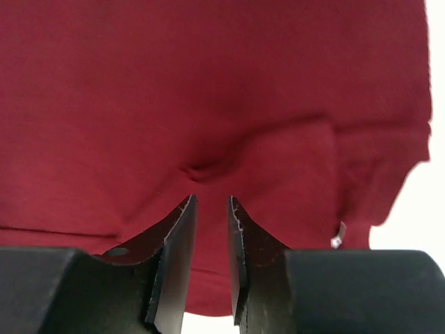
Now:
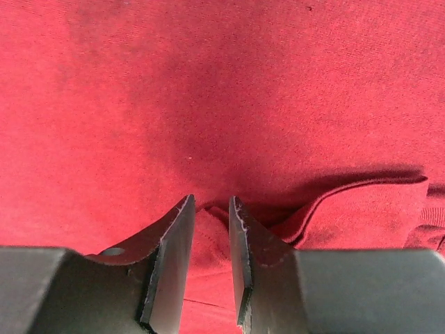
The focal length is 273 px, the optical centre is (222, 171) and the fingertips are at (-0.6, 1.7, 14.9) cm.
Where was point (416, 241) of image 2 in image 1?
[346, 177]
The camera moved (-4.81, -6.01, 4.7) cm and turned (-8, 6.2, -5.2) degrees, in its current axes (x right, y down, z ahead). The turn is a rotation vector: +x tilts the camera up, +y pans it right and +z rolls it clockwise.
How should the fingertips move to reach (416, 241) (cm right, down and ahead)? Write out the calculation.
Match in image 1: (346, 177)
Lens distortion: small
With the camera's turn undone = (346, 177) rotated by (8, -6.2, 5.2) degrees = (313, 149)
Shift in x = 313 - 416 = -103 px
Pixels from centre = 313 - 222 = 91 px
Depth = (focal length × move right - pixels from centre × move ahead) / shift = (273 × (-4.81) - 91 × 4.7) / (-103) = (-1313.13 - 427.7) / (-103) = -1740.83 / (-103) = 16.9 cm
Right of the camera ≈ 12.2 cm
Down from the camera ≈ 4.4 cm
From the fingertips = (right, down, depth) - fingertips = (12.2, 4.4, 16.9) - (-0.6, 1.7, 14.9) = (12.8, 2.7, 2.0) cm
Would the fingertips close on that exact spot? no
